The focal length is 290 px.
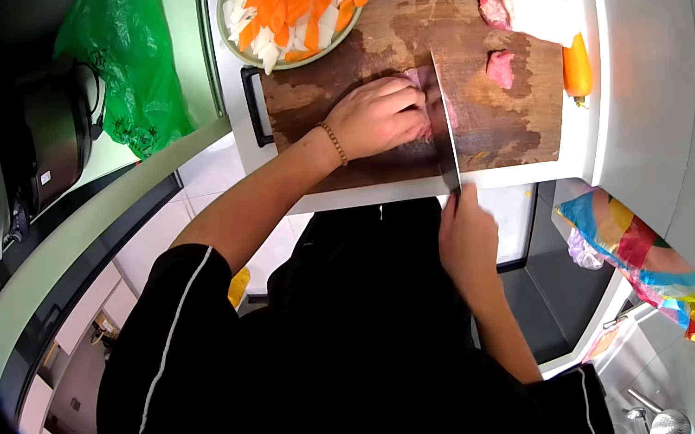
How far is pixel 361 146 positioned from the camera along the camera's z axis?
13.25 inches

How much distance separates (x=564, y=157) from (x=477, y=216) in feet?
0.964

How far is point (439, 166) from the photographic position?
1.316 ft

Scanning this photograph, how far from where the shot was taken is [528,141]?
366mm

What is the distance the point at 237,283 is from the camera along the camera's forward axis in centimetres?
155.0

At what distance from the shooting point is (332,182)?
42.8cm

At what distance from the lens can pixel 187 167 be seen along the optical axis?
141.3 cm

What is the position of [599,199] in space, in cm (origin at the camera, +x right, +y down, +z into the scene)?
(47.0, -2.2, 38.4)

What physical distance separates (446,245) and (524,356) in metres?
0.188

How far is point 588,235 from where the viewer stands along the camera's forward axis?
1.274 feet

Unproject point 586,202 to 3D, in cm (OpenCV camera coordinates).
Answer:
(46.7, -1.9, 42.0)

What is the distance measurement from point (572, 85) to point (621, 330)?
108.4 centimetres

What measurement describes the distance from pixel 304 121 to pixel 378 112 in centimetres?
12.2

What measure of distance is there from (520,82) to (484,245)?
23.9cm

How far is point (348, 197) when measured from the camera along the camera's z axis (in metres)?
0.512

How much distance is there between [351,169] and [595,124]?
1.386ft

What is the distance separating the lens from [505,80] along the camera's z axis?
0.315 m

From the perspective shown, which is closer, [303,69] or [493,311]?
[493,311]

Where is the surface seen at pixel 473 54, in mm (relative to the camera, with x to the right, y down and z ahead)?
(163, -216, 310)
